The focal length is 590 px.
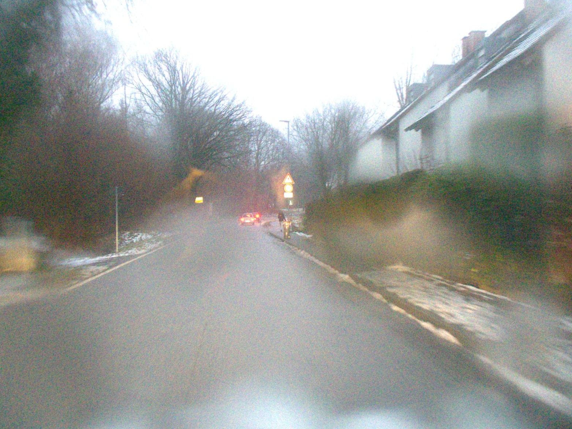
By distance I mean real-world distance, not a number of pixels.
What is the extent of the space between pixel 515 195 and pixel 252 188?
1350 inches

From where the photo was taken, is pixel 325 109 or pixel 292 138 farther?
pixel 325 109

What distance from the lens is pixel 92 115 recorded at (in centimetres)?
2410

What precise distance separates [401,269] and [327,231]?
13.7 meters

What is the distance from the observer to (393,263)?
1478 centimetres

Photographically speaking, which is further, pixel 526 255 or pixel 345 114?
pixel 345 114

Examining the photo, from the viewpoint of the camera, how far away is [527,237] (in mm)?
9018

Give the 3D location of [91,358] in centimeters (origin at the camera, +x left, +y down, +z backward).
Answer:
(212, 150, -641)

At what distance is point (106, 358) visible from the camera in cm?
647

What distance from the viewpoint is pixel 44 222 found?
26355 millimetres

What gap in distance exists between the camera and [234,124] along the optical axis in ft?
193

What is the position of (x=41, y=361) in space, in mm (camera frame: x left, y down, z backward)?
(2610, 1491, -6264)

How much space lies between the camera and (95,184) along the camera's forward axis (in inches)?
1101

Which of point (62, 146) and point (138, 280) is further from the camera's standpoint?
point (62, 146)

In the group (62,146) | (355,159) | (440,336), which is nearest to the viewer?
(440,336)

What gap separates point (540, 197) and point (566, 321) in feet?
6.15

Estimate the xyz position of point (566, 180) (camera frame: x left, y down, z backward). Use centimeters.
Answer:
(-351, -40, -753)

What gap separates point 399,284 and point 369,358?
5.54 meters

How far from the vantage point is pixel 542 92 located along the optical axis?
15.0m

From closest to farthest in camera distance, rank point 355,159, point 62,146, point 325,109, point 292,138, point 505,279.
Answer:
point 505,279 < point 62,146 < point 355,159 < point 292,138 < point 325,109

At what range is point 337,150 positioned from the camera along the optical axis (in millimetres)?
47507

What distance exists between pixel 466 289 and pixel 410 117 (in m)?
17.7

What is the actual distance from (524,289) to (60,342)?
270 inches
